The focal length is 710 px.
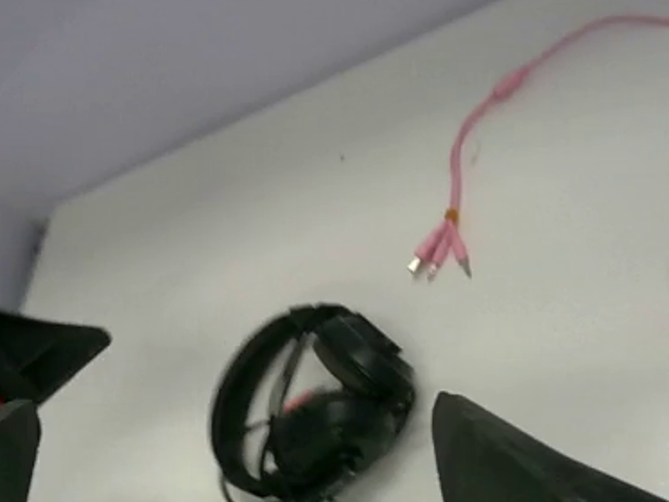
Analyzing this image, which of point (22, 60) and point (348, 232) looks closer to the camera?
point (348, 232)

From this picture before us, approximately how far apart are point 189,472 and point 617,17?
1.744 ft

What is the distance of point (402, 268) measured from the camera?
608mm

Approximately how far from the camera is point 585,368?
478 millimetres

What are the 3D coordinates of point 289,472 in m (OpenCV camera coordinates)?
(-0.031, 0.156, 0.488)

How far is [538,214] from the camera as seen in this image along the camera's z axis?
565 mm

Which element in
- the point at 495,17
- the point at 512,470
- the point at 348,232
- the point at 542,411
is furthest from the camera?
the point at 495,17

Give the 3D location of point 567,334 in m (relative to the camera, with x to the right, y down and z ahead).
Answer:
(0.158, 0.058, 0.497)

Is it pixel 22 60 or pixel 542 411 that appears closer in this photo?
pixel 542 411

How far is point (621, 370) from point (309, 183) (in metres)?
0.37

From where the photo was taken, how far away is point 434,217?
2.035 feet

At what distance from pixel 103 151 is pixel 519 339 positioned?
2.119ft

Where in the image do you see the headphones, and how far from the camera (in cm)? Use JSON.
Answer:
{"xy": [327, 398], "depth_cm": 49.0}

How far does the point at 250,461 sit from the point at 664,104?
1.381 feet

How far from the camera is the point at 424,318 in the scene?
569 mm

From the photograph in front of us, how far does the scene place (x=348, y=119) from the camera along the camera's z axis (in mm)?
756

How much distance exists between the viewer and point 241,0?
0.75m

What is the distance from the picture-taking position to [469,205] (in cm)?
60.6
